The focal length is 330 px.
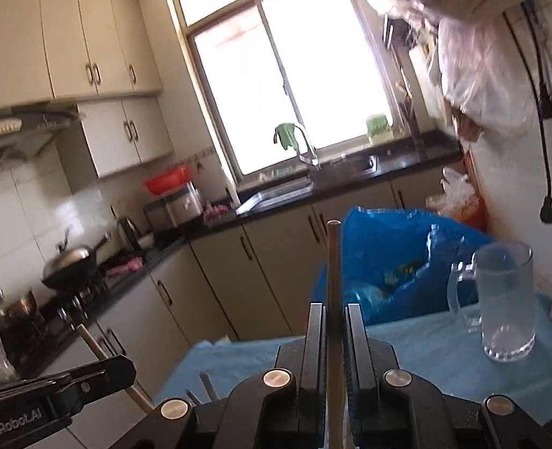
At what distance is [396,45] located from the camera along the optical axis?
141.1 cm

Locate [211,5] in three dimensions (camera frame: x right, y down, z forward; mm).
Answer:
(-512, -1507, 1902)

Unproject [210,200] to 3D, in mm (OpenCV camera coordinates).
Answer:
(-456, -165, 2246)

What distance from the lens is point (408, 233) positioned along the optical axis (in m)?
0.75

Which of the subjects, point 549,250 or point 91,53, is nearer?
point 549,250

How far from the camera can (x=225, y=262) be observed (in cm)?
173.8

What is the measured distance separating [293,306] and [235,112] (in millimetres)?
1304

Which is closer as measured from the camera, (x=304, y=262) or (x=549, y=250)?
(x=549, y=250)

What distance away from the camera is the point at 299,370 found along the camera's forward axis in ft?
0.28

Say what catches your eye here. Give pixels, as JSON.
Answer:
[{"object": "clear glass mug", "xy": [504, 302]}]

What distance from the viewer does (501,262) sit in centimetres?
34.3

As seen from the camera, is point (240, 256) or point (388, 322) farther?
point (240, 256)

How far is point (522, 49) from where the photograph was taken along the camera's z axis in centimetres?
37.0

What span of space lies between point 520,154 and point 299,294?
50.66 inches

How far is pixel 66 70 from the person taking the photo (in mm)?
1312

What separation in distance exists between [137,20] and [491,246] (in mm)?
2505

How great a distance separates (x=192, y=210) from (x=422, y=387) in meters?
1.76

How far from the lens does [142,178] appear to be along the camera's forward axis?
224.9 cm
